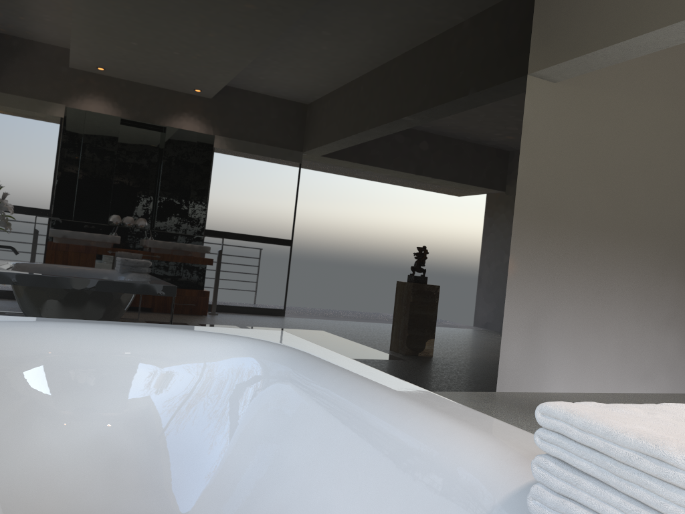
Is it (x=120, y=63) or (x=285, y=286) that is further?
(x=285, y=286)

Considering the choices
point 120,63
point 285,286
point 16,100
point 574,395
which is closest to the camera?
point 16,100

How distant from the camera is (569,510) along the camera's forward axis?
672 millimetres

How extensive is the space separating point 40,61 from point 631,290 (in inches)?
176

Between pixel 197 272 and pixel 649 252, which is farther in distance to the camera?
pixel 649 252

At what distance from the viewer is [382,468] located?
116 cm

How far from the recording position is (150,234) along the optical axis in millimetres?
3211

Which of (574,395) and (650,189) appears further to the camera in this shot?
(650,189)

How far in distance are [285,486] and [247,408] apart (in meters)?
0.40

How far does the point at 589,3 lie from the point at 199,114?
8.59ft

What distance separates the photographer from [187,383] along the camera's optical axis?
1.90 metres

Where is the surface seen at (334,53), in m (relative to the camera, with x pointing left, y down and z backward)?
(0.05, -1.22, -3.66)

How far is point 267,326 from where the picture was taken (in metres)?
3.51

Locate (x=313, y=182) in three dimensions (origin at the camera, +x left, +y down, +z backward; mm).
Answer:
(177, -419, -3617)

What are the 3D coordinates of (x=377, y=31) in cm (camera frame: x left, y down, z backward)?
(-22, -140, -379)

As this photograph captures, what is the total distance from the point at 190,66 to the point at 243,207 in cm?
83

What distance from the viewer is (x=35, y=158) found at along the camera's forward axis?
2.97 m

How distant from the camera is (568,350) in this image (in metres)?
4.56

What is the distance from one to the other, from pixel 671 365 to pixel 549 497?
5118 millimetres

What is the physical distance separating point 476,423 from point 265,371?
84 cm

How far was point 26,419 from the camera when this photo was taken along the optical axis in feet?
5.53

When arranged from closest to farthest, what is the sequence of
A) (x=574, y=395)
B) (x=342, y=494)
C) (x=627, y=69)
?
(x=342, y=494)
(x=574, y=395)
(x=627, y=69)

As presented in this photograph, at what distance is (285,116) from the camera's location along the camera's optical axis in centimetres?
353
